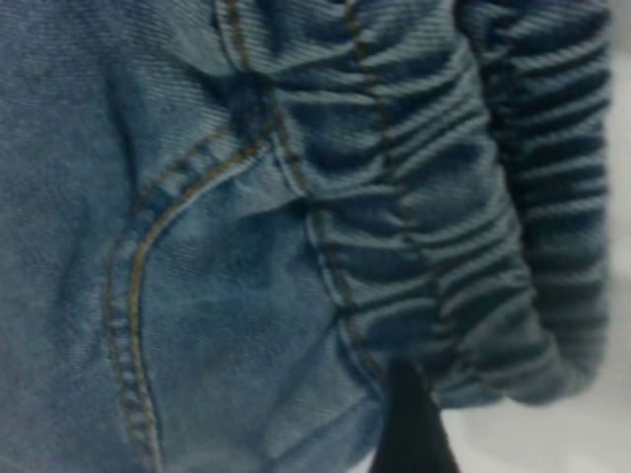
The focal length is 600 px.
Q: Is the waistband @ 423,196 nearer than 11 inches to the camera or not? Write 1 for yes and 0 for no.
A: 1
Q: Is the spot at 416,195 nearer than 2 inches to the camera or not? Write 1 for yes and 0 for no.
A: 0
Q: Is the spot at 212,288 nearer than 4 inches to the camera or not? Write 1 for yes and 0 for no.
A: 0
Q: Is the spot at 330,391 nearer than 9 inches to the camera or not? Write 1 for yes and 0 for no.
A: 1
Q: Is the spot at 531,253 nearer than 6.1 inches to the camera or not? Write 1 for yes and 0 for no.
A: 1
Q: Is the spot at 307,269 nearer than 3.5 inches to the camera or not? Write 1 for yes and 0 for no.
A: 0
